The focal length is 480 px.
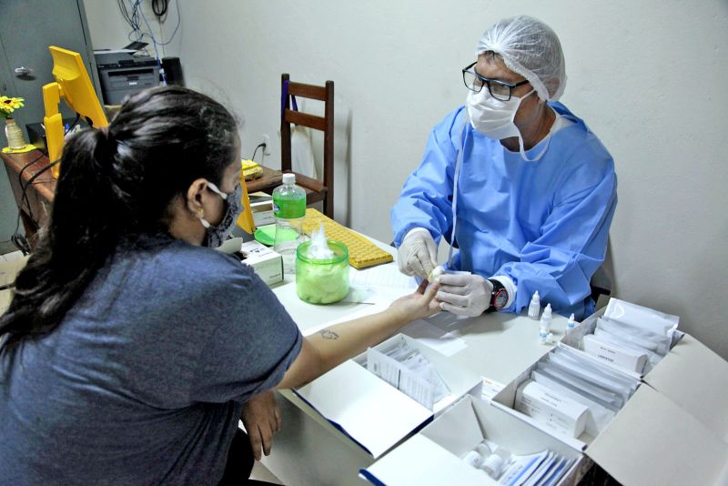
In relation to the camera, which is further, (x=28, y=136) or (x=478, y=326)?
(x=28, y=136)

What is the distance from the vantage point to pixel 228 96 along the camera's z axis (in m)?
3.27

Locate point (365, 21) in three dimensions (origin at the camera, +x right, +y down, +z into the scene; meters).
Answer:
(0.01, -1.06, 2.28)

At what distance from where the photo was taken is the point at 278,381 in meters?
0.76

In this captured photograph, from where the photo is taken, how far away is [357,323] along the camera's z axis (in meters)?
1.04

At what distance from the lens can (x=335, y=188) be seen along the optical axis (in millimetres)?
2811

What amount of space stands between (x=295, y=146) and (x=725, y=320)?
7.17ft

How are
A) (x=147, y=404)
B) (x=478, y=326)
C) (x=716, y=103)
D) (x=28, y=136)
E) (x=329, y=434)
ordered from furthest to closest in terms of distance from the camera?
(x=28, y=136), (x=716, y=103), (x=478, y=326), (x=329, y=434), (x=147, y=404)

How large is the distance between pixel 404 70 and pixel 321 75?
1.94 feet

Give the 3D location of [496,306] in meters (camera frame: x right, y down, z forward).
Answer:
(0.34, 0.16, 1.20)

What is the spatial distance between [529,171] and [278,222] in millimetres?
787

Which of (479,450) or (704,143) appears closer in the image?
(479,450)

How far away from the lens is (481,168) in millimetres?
1442

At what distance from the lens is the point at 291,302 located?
1.23 metres

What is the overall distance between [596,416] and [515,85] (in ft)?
2.73

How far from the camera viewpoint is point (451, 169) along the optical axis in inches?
60.0

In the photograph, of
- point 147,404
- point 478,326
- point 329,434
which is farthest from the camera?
point 478,326

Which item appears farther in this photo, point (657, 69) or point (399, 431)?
point (657, 69)

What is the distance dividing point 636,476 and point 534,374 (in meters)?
0.27

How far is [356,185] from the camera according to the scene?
267 cm

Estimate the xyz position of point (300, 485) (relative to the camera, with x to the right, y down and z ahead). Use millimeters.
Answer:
(-135, 520, 1019)

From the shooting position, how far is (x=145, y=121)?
2.32 ft

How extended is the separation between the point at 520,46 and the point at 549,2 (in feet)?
1.95
